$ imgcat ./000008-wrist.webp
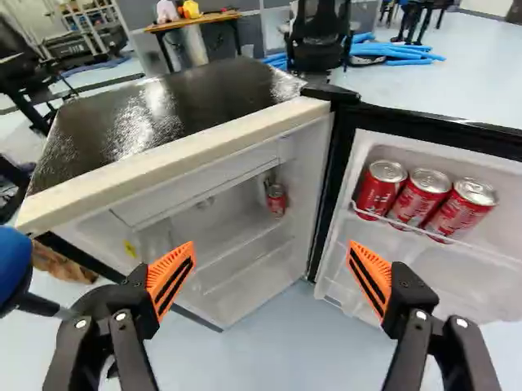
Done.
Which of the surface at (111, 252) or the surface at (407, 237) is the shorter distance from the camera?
The surface at (111, 252)
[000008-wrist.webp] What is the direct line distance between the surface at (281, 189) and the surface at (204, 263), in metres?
0.315 metres
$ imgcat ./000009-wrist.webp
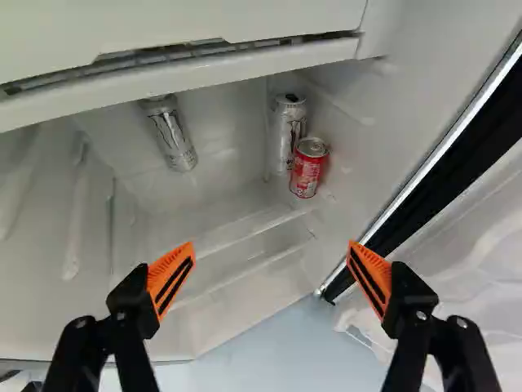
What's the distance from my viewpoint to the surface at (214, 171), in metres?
0.516 metres
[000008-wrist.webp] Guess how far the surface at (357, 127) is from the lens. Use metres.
0.311 metres
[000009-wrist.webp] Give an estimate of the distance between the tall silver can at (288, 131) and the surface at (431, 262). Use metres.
0.267 metres
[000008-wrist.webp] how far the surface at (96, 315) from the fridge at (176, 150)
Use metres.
0.938 metres
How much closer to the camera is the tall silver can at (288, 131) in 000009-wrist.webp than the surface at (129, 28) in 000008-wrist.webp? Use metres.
1.852 metres
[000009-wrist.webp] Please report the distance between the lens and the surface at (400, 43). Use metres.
0.190 metres
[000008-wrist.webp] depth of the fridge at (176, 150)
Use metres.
0.254 metres
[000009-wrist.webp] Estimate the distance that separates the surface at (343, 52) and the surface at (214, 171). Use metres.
0.401 metres
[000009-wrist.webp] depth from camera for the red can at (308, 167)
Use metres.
0.315 metres
